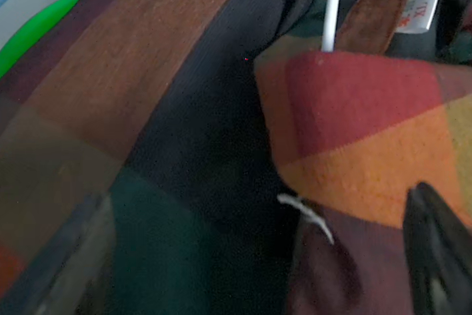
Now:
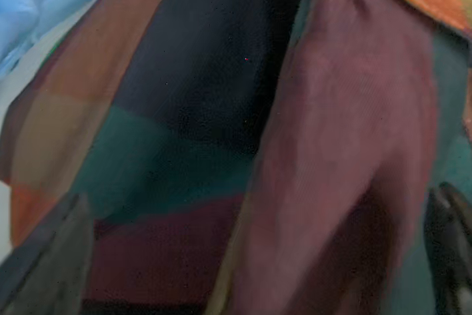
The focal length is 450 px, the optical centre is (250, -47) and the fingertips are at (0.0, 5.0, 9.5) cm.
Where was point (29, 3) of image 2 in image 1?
out of view
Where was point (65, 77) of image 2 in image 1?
[58, 99]
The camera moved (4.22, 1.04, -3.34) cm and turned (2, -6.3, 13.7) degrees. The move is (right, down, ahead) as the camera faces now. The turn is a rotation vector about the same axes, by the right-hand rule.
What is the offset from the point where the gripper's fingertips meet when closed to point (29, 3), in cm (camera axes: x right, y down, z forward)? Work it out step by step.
In image 1: out of view, so can't triangulate
Estimated depth ~ 26.9 cm
Right of the camera ~ -13.3 cm
Down from the camera ~ 2.8 cm
From the fingertips = (right, down, depth) - fingertips = (-13.3, 2.8, 26.9) - (0.0, 5.0, 9.5) = (-13.3, -2.2, 17.4) cm
Would closing now pinch that exact spot? no
